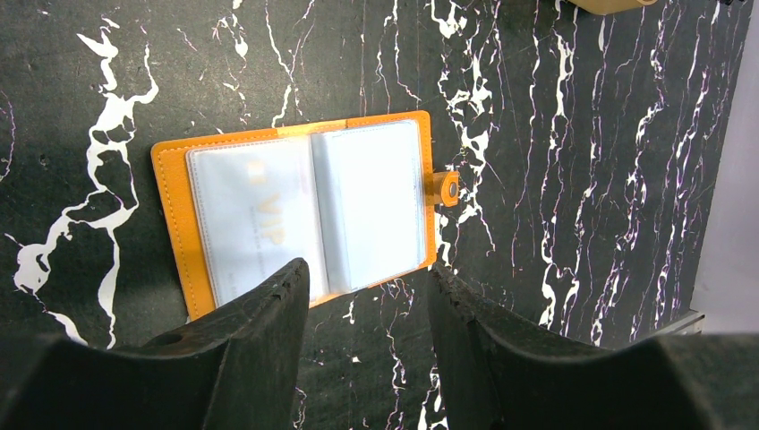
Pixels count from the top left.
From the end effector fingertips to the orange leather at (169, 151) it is 99mm.
